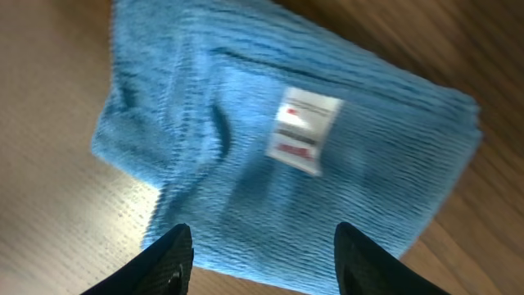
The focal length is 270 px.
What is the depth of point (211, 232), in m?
0.124
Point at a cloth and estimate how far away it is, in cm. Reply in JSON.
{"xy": [268, 225], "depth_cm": 12.5}
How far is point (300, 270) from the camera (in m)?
0.124
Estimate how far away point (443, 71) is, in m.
0.134
